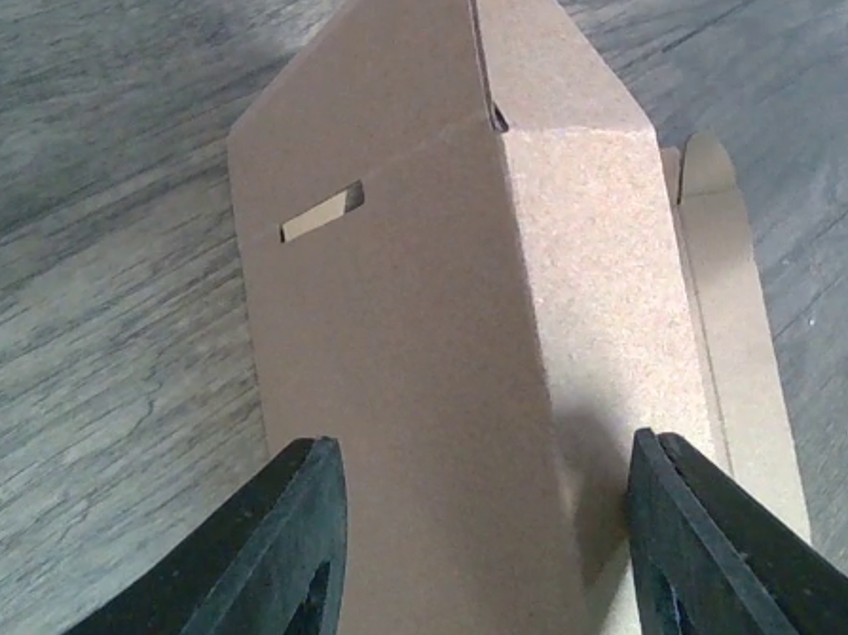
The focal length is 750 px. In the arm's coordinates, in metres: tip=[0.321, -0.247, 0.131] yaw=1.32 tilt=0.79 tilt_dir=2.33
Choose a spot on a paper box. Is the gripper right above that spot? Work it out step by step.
Paper box: at (471, 313)
Spot straight below the gripper: (431, 467)
Error right in the picture ≈ 0.001 m
Error up in the picture ≈ 0.022 m
Picture right, in the arm's axes = (cos(yaw), sin(yaw)) = (cos(1.32), sin(1.32)) = (0.248, 0.969)
Picture up, in the arm's axes = (-sin(yaw), cos(yaw)) = (-0.969, 0.248)
Move = error right * picture right + error up * picture up = 0.001 * (0.248, 0.969) + 0.022 * (-0.969, 0.248) = (-0.021, 0.006) m
Goal = tip + move = (0.321, -0.247) + (-0.021, 0.006) = (0.300, -0.241) m
Length of the move = sqrt((-0.021)^2 + 0.006^2) = 0.022 m
Lined up (within 0.02 m)? 0.022 >= 0.02, so no
